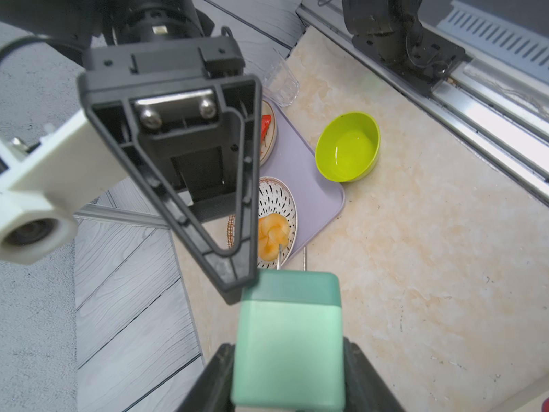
Input: In this picture, how far from the camera is the mint-green plug located at (288, 339)? Tell me briefly.
Output: Looks like 0.081m.
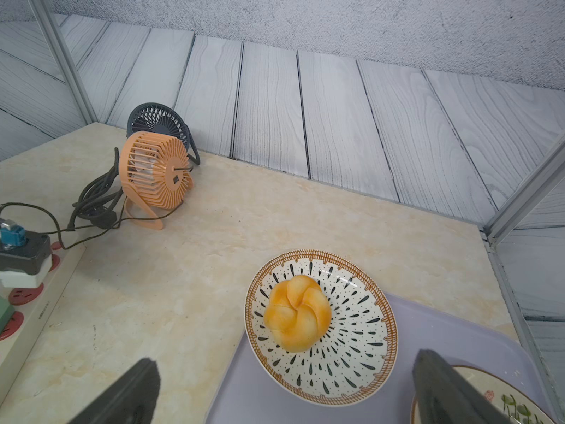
Input: In this picture, how far from the camera is the spot at (548, 280)? Tell me briefly.
Output: Looks like 0.409m.
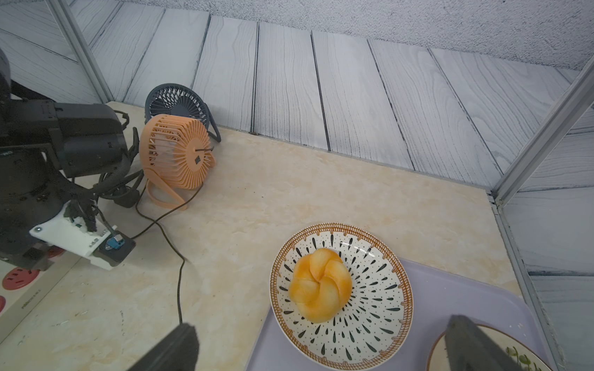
Input: In this picture, how far from the camera is the spot at (373, 110)? Tell me briefly.
Output: Looks like 0.542m.
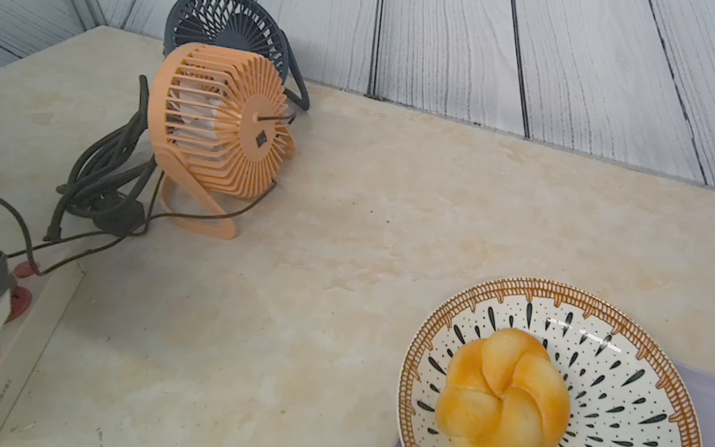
Input: In this picture, how far from the camera is the patterned plate located at (642, 366)? Tell me briefly.
Output: Looks like 0.305m.
